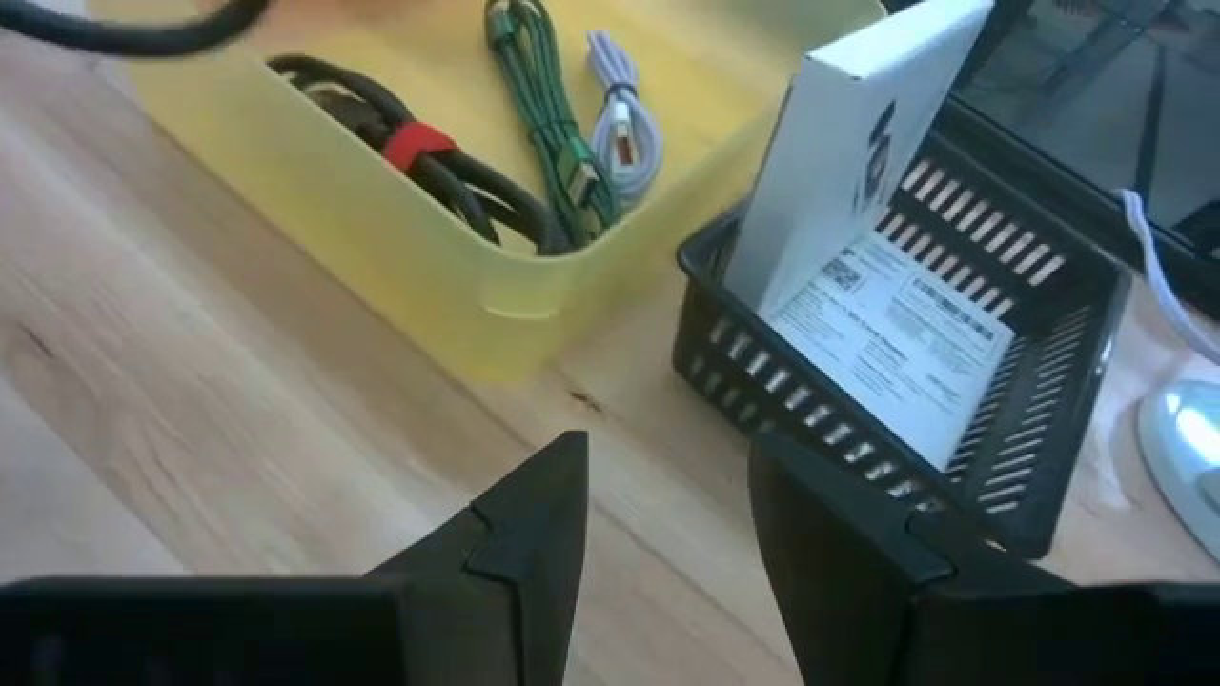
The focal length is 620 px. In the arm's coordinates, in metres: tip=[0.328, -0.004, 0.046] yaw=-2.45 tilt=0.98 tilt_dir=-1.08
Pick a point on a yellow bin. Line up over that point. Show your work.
Yellow bin: at (492, 303)
Going straight down, the gripper lands at: (577, 557)
Error right in the image ≈ -0.034 m
Error up in the image ≈ 0.041 m
Image right, in the arm's axes = (cos(yaw), sin(yaw)) = (cos(-2.45), sin(-2.45)) = (-0.770, -0.638)
Image up, in the arm's axes = (-sin(yaw), cos(yaw)) = (0.638, -0.770)
Move = error right × image right + error up × image up = -0.034 × (-0.770, -0.638) + 0.041 × (0.638, -0.770) = (0.052, -0.010) m
Goal = tip + move = (0.328, -0.004) + (0.052, -0.010) = (0.380, -0.014) m
Length of the move = √(0.052² + (-0.010)²) = 0.053 m
Lined up before moving (within 0.02 m)? 0.053 ≥ 0.02, so no
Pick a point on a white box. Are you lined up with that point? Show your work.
White box: at (874, 79)
Going straight down, the gripper lands at: (577, 557)
Error right in the image ≈ 0.043 m
Error up in the image ≈ 0.086 m
Image right, in the arm's axes = (cos(yaw), sin(yaw)) = (cos(-2.45), sin(-2.45)) = (-0.770, -0.638)
Image up, in the arm's axes = (-sin(yaw), cos(yaw)) = (0.638, -0.770)
Move = error right × image right + error up × image up = 0.043 × (-0.770, -0.638) + 0.086 × (0.638, -0.770) = (0.022, -0.094) m
Goal = tip + move = (0.328, -0.004) + (0.022, -0.094) = (0.350, -0.098) m
Length of the move = √(0.022² + (-0.094)²) = 0.097 m
Lined up (within 0.02 m)? 0.097 ≥ 0.02, so no
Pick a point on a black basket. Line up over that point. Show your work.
Black basket: at (980, 231)
Going straight down, the gripper lands at: (577, 557)
Error right in the image ≈ 0.155 m
Error up in the image ≈ 0.132 m
Image right, in the arm's axes = (cos(yaw), sin(yaw)) = (cos(-2.45), sin(-2.45)) = (-0.770, -0.638)
Image up, in the arm's axes = (-sin(yaw), cos(yaw)) = (0.638, -0.770)
Move = error right × image right + error up × image up = 0.155 × (-0.770, -0.638) + 0.132 × (0.638, -0.770) = (-0.035, -0.201) m
Goal = tip + move = (0.328, -0.004) + (-0.035, -0.201) = (0.293, -0.205) m
Length of the move = √((-0.035)² + (-0.201)²) = 0.204 m
Lined up before moving (within 0.02 m)? 0.204 ≥ 0.02, so no
